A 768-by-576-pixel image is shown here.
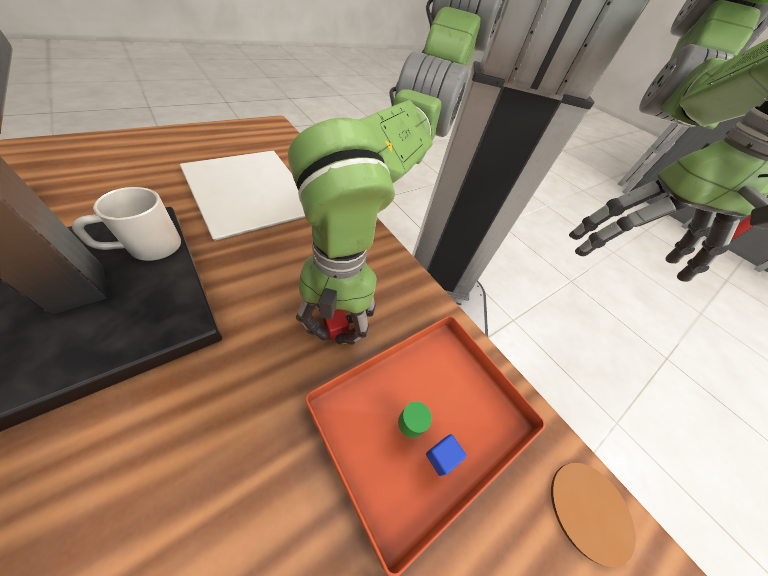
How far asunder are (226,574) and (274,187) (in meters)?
0.639

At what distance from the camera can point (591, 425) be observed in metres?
1.202

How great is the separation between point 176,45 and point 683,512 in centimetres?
563.3

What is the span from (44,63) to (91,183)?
3611 mm

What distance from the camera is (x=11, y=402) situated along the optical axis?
0.302 meters

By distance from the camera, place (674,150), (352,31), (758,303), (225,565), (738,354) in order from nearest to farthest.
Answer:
(225,565)
(738,354)
(758,303)
(674,150)
(352,31)

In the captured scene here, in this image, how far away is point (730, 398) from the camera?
4.582ft

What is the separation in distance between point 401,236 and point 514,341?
895 millimetres

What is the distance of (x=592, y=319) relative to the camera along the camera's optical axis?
1.587 meters

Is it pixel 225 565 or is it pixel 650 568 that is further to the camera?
pixel 650 568

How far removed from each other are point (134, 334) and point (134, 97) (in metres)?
3.175

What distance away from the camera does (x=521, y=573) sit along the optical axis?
0.301 metres

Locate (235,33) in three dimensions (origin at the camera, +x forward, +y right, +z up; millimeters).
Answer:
(3578, -1912, 3276)

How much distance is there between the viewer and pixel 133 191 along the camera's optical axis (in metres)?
0.416

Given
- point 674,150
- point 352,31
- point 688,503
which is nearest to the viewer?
point 688,503

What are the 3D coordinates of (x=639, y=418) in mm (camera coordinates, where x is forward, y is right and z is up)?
(1256, 1154, -589)

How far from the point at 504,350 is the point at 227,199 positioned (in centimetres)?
130.8

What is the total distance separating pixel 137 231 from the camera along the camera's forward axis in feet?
1.292

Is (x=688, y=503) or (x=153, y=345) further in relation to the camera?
(x=688, y=503)

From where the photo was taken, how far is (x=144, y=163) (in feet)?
2.088

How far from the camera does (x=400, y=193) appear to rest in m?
2.081

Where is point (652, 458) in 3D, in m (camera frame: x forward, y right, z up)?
(1.154, 1.115, -0.708)
